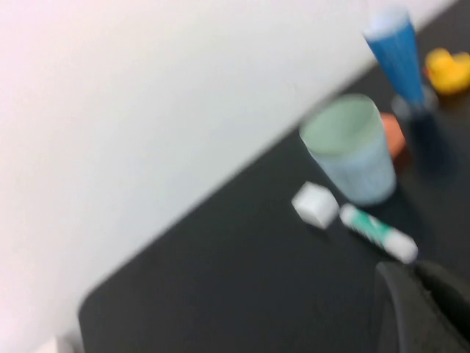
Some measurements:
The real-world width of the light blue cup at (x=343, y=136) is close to 7.0cm.
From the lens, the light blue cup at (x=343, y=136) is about 48.9cm away.
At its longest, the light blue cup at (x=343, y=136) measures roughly 12.1cm.
